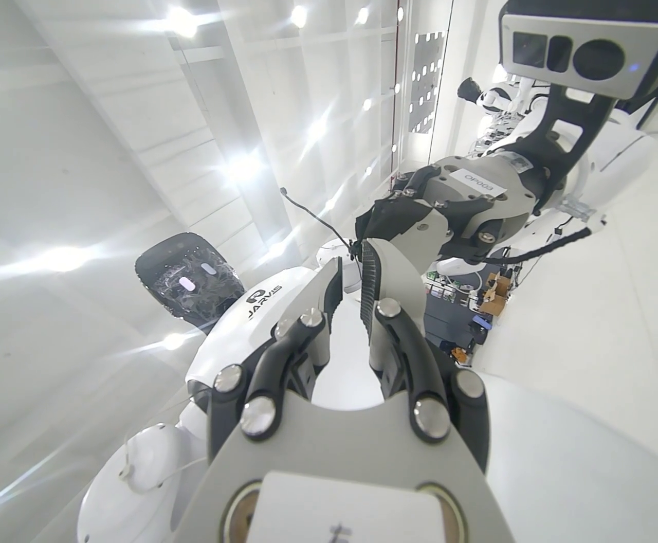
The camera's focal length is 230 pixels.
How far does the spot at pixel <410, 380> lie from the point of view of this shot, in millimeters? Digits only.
66
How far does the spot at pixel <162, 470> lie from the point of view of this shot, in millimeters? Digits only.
280
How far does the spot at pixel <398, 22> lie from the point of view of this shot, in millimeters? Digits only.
5732
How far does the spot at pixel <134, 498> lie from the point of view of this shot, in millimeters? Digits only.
261
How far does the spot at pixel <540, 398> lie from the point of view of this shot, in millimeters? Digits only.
288
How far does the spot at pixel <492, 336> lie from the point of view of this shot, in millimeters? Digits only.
3801
